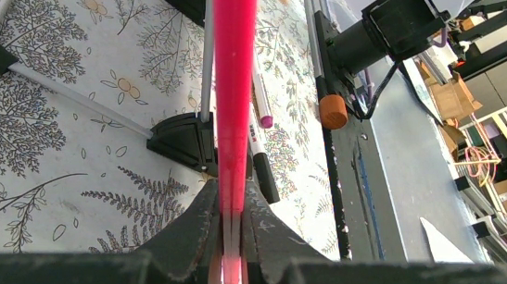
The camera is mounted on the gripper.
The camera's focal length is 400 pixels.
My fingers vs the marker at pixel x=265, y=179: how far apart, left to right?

24 mm to the right

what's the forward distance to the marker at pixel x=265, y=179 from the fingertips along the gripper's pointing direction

86 mm

